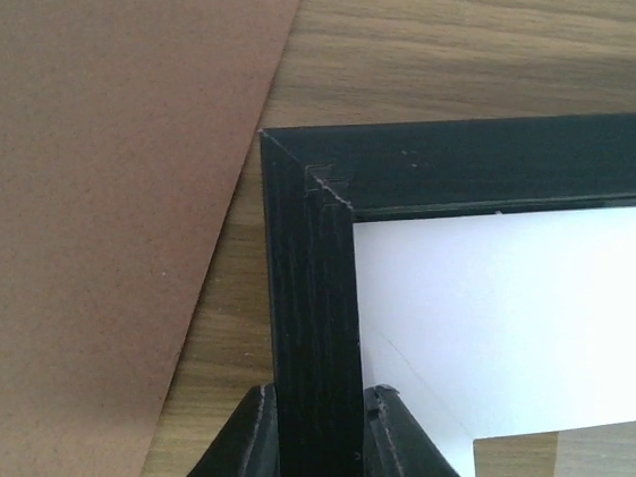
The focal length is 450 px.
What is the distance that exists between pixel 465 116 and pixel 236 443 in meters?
0.099

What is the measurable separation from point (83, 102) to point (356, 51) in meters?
0.072

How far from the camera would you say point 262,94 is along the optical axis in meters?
0.117

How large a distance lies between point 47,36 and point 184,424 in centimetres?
10.4

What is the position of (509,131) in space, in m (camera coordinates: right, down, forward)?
(0.038, -0.021, 0.087)

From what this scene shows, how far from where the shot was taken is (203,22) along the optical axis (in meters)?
0.117

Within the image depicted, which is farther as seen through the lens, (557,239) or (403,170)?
(557,239)

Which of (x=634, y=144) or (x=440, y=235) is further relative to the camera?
(x=440, y=235)

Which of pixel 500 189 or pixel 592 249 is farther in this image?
pixel 592 249

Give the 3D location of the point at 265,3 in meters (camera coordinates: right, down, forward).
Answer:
(-0.014, -0.061, 0.118)

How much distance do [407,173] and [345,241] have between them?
1.8 centimetres

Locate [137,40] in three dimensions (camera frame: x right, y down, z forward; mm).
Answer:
(-46, -51, 116)

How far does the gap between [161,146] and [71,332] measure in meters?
0.052

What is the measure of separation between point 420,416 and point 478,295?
33mm

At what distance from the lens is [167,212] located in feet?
0.372

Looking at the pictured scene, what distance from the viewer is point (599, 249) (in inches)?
4.36

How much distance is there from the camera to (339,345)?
85 millimetres

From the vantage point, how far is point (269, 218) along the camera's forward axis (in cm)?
8.8

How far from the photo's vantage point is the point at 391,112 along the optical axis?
119 millimetres

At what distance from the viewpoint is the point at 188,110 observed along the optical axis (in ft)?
0.378

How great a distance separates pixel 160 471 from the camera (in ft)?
0.359
